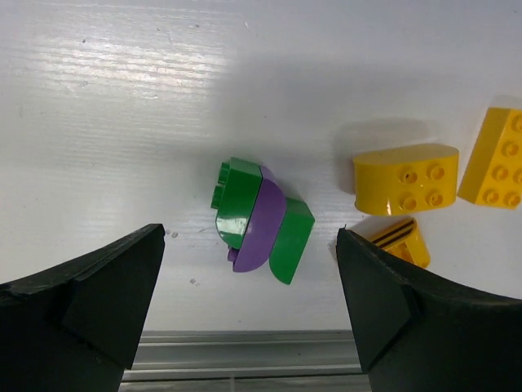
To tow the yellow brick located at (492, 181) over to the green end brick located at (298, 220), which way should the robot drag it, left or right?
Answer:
Left
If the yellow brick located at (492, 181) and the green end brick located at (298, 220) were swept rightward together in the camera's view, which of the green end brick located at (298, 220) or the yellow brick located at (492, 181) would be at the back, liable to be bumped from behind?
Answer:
The green end brick
